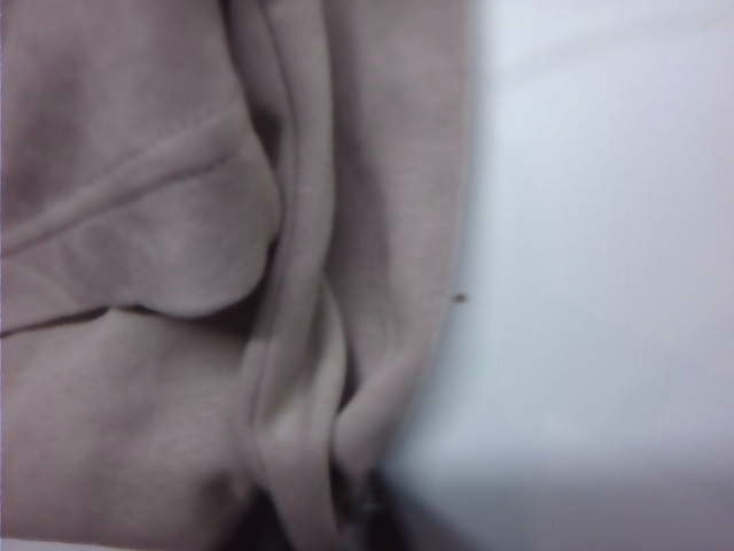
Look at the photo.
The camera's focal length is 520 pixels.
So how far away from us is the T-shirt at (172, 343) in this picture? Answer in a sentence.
The camera is separated from the T-shirt at (172, 343) by 103mm.
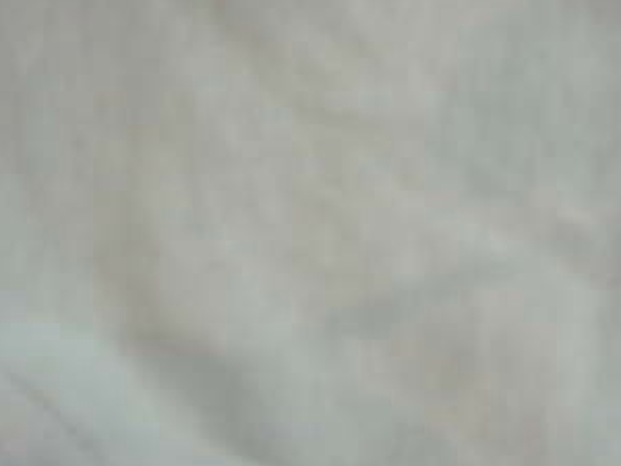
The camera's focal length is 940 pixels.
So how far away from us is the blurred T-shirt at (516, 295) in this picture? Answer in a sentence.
The camera is separated from the blurred T-shirt at (516, 295) by 122mm.
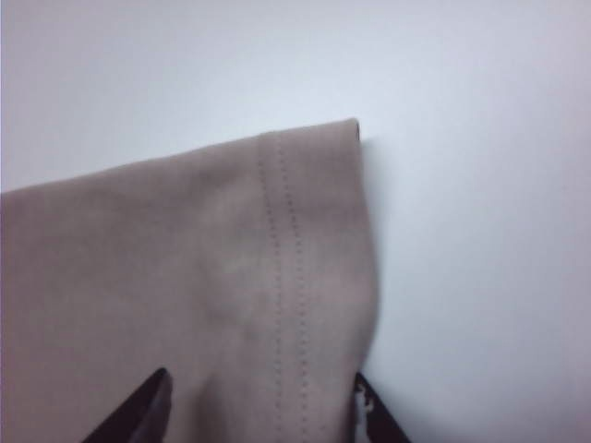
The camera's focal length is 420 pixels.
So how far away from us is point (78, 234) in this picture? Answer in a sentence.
The camera is separated from point (78, 234) by 134mm.
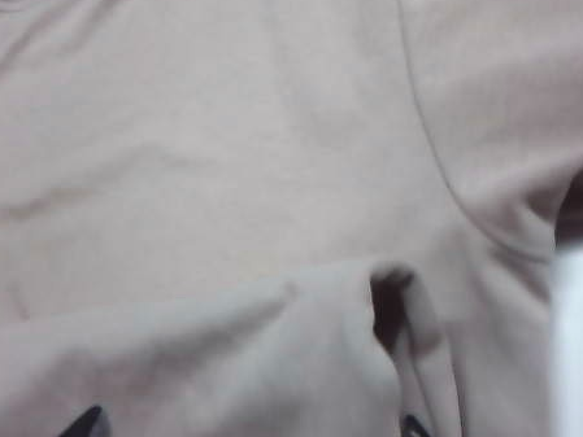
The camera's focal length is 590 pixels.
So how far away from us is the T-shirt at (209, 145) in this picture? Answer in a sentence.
The camera is separated from the T-shirt at (209, 145) by 259mm.
